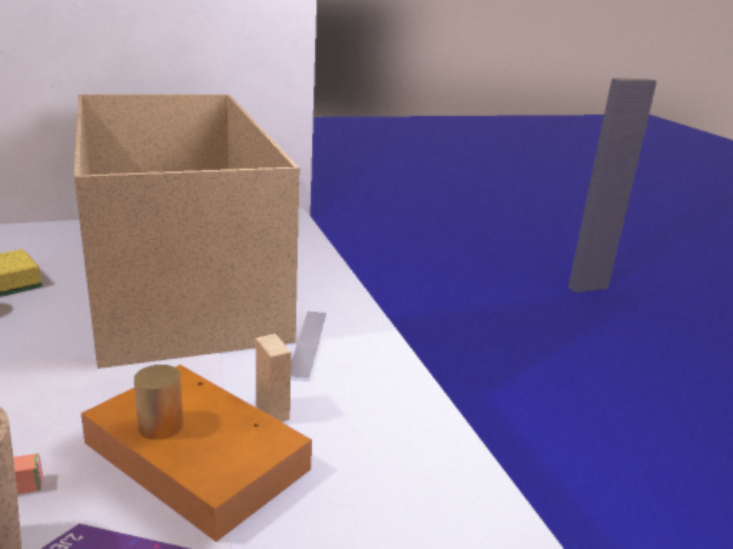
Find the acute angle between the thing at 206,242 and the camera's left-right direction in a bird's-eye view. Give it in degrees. 70 deg
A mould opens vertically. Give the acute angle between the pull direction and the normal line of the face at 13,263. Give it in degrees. 2 deg
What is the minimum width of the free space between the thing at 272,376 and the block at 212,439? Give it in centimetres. 2.0 cm
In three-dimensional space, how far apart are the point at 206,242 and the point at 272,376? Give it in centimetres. 15.8 cm
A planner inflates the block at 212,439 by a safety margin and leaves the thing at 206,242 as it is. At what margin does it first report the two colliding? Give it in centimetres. 6.2 cm
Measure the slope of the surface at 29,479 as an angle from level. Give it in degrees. 90 deg
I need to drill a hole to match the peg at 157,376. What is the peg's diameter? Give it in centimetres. 3.5 cm
